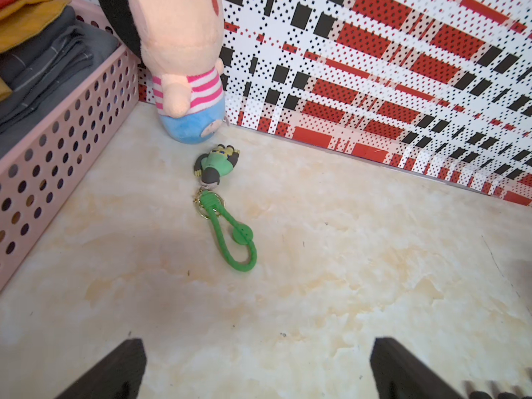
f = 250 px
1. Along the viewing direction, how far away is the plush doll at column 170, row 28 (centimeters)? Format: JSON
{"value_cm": 20.0}
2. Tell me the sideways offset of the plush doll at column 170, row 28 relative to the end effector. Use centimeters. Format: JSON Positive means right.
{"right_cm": -7.1}
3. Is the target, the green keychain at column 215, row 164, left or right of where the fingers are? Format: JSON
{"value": "left"}
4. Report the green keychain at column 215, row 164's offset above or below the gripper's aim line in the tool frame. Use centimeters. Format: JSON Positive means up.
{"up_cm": 0.8}
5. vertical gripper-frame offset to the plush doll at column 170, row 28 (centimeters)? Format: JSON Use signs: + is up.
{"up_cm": 12.2}
